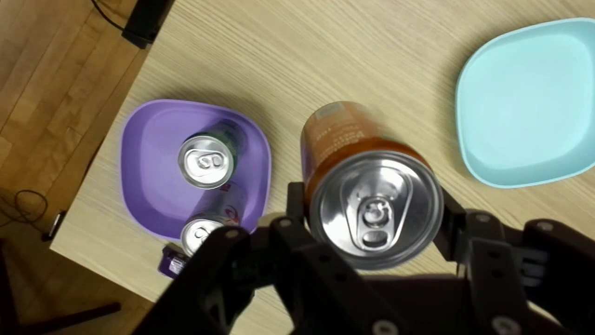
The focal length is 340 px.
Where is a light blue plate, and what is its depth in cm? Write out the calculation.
Position in the image: (530, 103)
Edges: (525, 27), (525, 186)
Size in pixels = 186 − 27 = 159 px
Actual size ≈ 18.9 cm
Depth = focal length × actual size / size in pixels = 340 × 18.9 / 159 = 40.4 cm
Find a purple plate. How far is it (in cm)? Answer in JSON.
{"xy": [153, 154], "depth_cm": 43.4}
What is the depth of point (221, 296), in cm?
9.6
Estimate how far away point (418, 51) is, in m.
0.396
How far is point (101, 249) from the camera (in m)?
0.485
